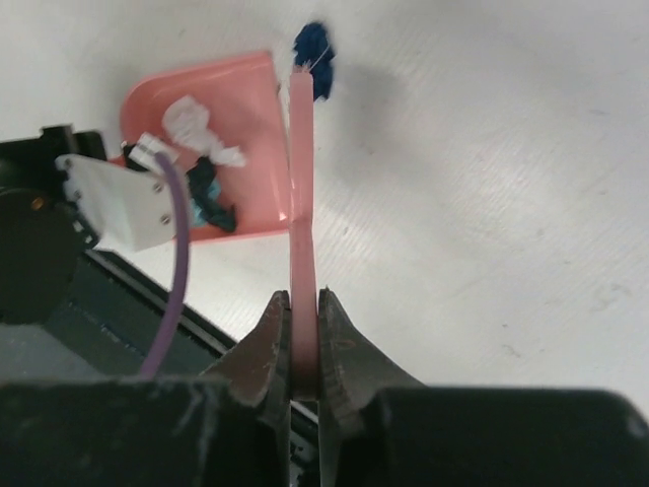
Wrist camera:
In terms of distance from the camera, by what margin does the spot at pixel (344, 225) exceed the spot at pixel (340, 314)? No need to be exact.

260 millimeters

In terms of distance from the camera, by what margin does the spot at pixel (545, 353) exceed the spot at pixel (544, 130)? No need to be exact.

55 millimeters

How far is the spot at pixel (625, 336) from where the picture was taken? No need to be exact.

348 millimeters

What's the depth to the spot at pixel (554, 238)? No need to be exact.

337 millimeters

Need depth of the spot at pixel (516, 265) from the camera. No need to be exact.

351 millimeters

Can you measure the spot at pixel (545, 353) to the spot at pixel (544, 130)? No need to be exact.

183 millimeters

Measure the spot at pixel (554, 238) to the spot at pixel (340, 314), straight line. No need to be exact.

279 millimeters

